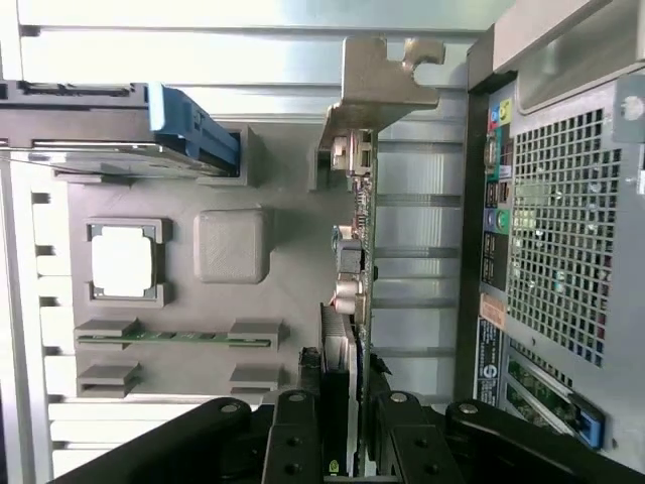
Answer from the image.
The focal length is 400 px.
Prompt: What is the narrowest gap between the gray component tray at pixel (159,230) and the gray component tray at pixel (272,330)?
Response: 7.7 centimeters

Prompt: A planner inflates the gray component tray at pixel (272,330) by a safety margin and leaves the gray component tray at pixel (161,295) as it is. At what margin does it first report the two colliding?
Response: 5.1 centimeters

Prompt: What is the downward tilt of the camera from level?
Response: 84°

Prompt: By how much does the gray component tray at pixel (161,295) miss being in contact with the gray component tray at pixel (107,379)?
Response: 4.1 centimeters

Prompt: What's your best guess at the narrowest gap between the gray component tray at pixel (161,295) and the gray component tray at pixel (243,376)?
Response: 7.1 centimeters

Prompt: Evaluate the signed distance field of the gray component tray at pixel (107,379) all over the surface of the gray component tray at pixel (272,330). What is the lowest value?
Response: 7.9 centimeters

